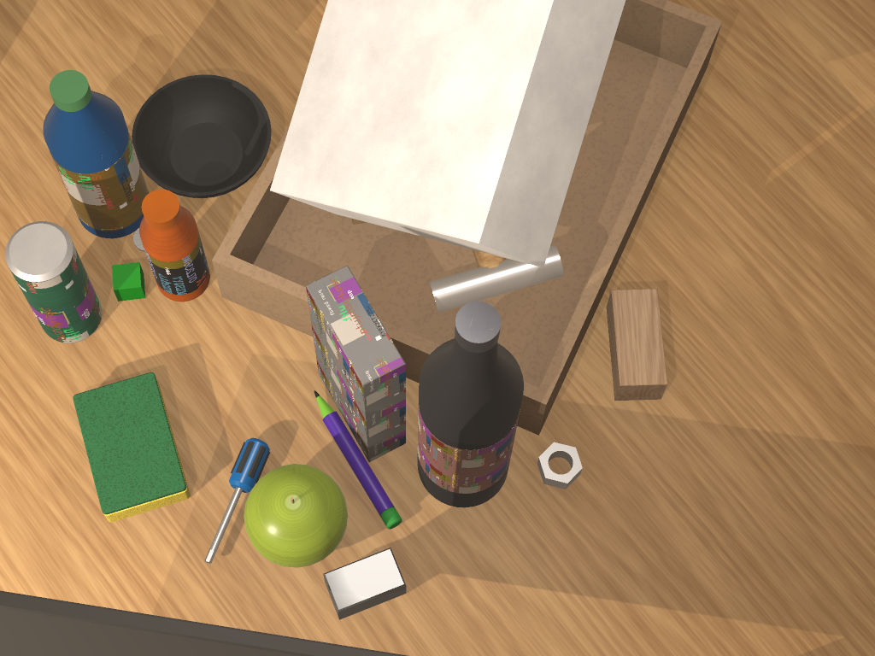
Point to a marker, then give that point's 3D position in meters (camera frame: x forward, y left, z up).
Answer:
(359, 465), at (1.277, 0.064, -0.113)

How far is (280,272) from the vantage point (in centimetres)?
135.6

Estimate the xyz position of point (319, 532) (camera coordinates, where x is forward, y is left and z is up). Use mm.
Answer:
(1201, 92, -158)

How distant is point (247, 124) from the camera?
140.0 centimetres

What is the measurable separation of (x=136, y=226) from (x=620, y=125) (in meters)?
0.45

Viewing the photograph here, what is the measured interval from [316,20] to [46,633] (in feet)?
2.69

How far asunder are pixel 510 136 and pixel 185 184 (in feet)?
1.25

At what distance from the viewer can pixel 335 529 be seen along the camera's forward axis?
1.21 meters

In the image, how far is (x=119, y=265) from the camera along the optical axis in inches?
52.47

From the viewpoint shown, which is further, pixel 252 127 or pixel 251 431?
pixel 252 127

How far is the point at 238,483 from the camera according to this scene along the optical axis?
126.2 centimetres

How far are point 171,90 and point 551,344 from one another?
40.9 centimetres

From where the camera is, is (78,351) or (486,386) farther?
(78,351)

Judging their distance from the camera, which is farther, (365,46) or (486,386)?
(365,46)

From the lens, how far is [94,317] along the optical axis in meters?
1.31

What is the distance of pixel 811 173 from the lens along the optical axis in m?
1.41

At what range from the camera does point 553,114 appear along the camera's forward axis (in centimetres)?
114.9

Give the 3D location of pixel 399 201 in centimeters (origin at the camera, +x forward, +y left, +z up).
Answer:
(118.1, 2.9, 9.7)
